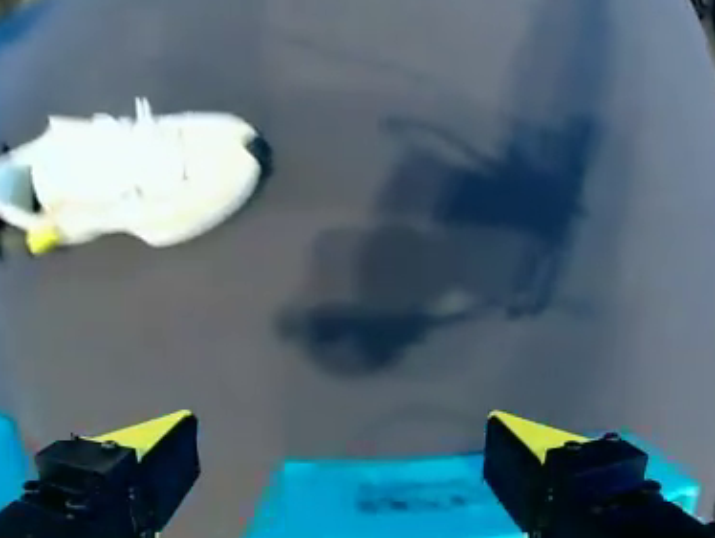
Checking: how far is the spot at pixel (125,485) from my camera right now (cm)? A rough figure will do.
Around 7 cm.

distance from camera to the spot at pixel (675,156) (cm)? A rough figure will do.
Around 35 cm.

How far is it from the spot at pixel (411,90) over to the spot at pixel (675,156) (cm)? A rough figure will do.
Around 32 cm.

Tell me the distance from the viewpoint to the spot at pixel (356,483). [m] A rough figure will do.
Around 0.32 m.

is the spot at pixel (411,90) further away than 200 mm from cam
Yes.

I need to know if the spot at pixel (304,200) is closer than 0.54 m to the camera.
Yes.

